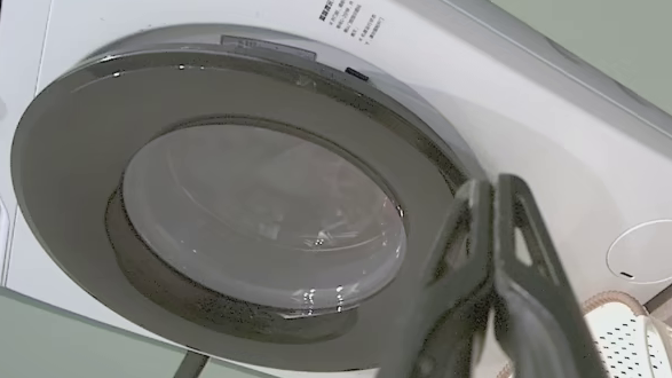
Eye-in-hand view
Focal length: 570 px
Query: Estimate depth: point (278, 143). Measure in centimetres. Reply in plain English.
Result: Point (278, 143) lies at roughly 58.8 centimetres from the camera.
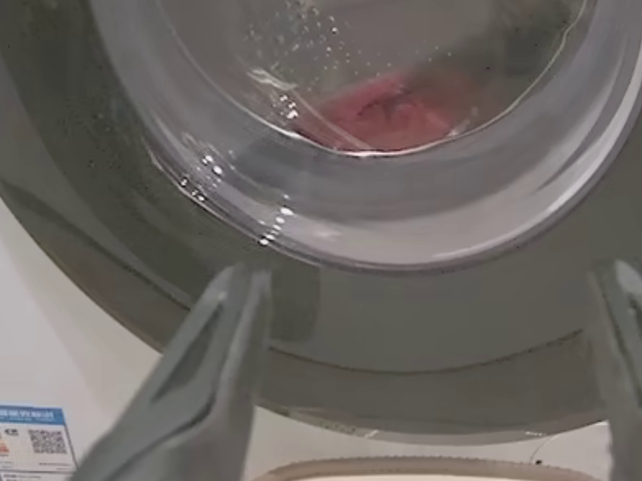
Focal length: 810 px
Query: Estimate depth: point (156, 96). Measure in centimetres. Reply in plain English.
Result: Point (156, 96) lies at roughly 50.4 centimetres from the camera.
